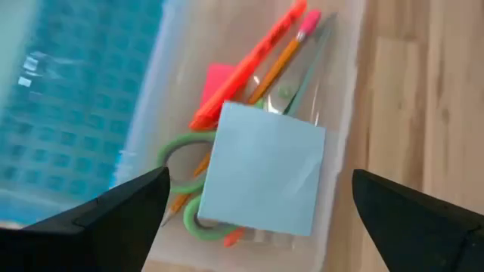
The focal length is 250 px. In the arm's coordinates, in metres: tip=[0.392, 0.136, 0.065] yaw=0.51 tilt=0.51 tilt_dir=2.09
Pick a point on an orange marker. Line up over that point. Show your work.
Orange marker: at (206, 118)
Going straight down, the gripper lands at: (260, 180)
Gap right in the picture ≈ -0.036 m
Gap up in the picture ≈ 0.041 m
Picture right, in the arm's axes = (cos(yaw), sin(yaw)) = (cos(0.51), sin(0.51)) = (0.873, 0.488)
Picture up, in the arm's axes = (-sin(yaw), cos(yaw)) = (-0.488, 0.873)
Move = gap right × picture right + gap up × picture up = -0.036 × (0.873, 0.488) + 0.041 × (-0.488, 0.873) = (-0.051, 0.018) m
New position = tip + move = (0.392, 0.136) + (-0.051, 0.018) = (0.341, 0.154) m
Distance to move = √((-0.051)² + 0.018²) = 0.054 m
Already lined up (within 0.02 m)? 0.054 ≥ 0.02, so no
